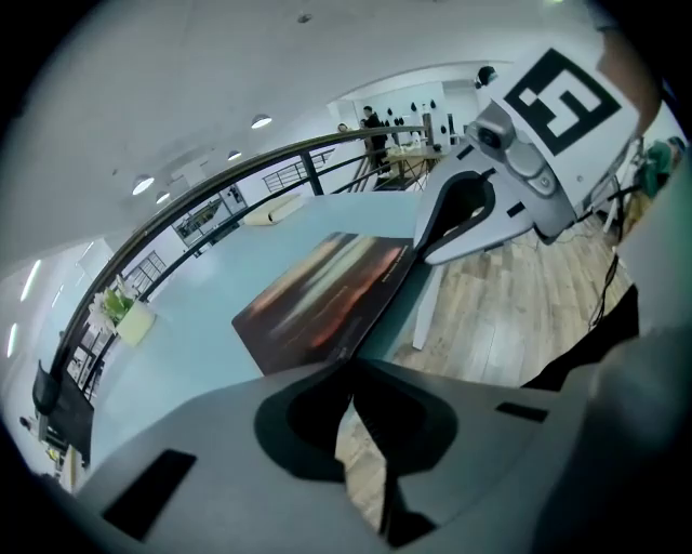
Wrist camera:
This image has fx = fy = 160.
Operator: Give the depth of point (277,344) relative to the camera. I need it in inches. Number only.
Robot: 6.1
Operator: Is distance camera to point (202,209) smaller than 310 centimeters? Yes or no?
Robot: No
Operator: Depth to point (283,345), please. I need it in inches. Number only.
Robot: 6.0
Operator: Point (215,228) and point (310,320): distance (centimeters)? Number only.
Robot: 83.5
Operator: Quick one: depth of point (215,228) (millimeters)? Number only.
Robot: 662
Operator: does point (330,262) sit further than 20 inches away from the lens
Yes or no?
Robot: No
